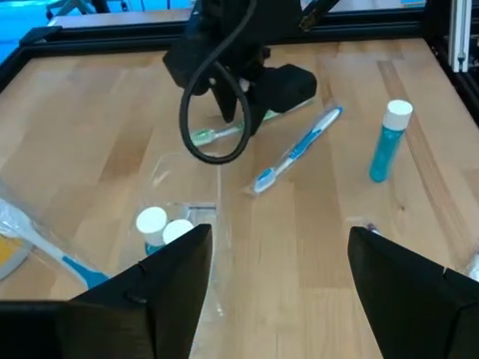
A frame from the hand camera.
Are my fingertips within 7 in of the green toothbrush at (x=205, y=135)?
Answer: no
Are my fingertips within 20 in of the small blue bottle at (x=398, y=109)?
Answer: yes
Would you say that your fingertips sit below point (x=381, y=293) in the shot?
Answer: no
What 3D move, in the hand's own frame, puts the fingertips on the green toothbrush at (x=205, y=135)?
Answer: left: 2.7 in / down: 1.1 in / forward: 12.4 in
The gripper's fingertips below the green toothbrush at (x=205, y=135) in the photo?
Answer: yes
